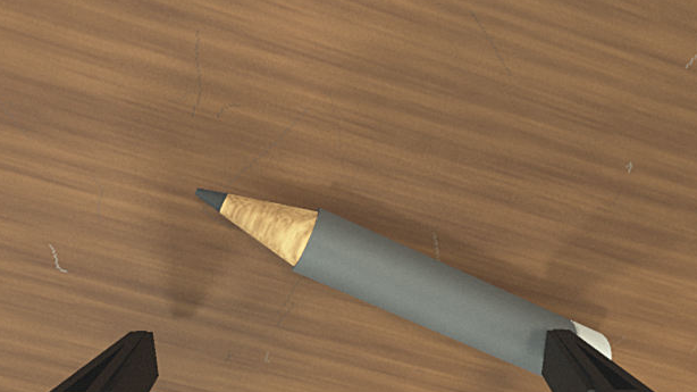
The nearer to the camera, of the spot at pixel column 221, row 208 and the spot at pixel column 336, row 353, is the spot at pixel column 221, row 208.
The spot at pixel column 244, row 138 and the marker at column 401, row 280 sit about 5.4 centimeters from each other.
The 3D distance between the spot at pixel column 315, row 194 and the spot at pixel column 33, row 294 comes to 8.3 centimeters.
